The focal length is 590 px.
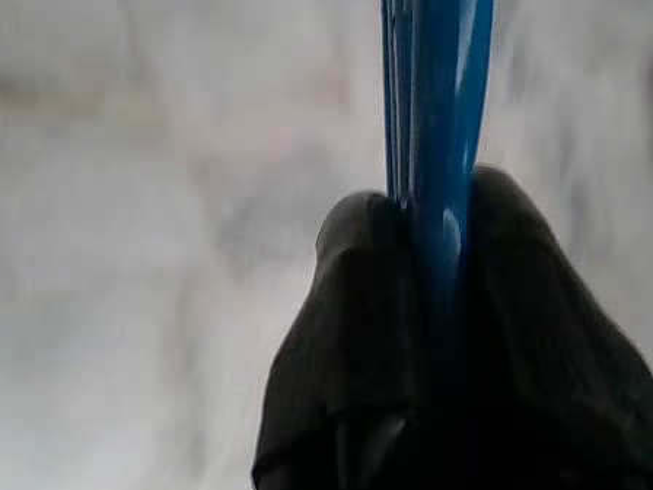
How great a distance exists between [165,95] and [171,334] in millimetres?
290

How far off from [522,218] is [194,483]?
725 mm

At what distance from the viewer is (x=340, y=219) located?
0.08 meters

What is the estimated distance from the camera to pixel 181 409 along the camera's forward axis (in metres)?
0.71

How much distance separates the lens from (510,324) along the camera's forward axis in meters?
0.06

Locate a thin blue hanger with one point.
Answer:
[438,32]

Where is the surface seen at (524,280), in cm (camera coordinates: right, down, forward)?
(2.1, 0.4, 6.2)

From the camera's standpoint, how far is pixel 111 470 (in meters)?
0.68

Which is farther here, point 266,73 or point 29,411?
point 266,73

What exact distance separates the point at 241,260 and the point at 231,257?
14 millimetres

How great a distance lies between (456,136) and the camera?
0.211ft

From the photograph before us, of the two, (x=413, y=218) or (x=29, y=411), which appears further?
(x=29, y=411)

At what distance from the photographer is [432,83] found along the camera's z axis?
6.4cm

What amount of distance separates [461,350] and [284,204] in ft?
2.31

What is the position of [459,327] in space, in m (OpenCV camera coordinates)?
(0.015, 0.009, 0.066)

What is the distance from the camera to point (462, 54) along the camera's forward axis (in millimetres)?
63

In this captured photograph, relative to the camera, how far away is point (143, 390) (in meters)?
0.69

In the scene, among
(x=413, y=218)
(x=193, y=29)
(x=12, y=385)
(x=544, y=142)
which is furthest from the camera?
(x=544, y=142)
